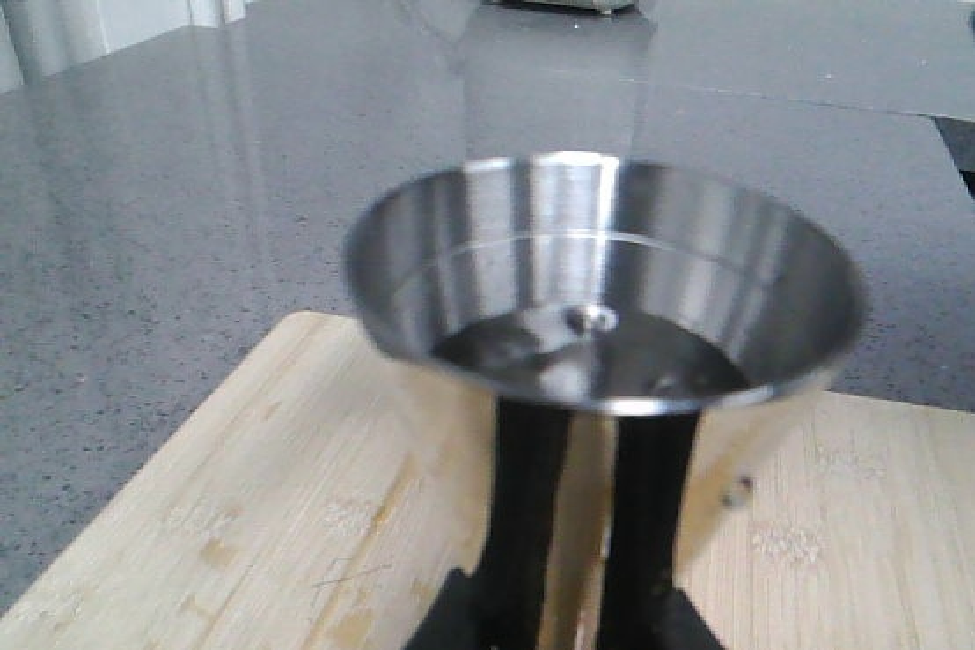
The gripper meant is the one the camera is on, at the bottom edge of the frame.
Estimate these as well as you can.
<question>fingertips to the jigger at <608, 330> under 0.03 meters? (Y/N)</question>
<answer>N</answer>
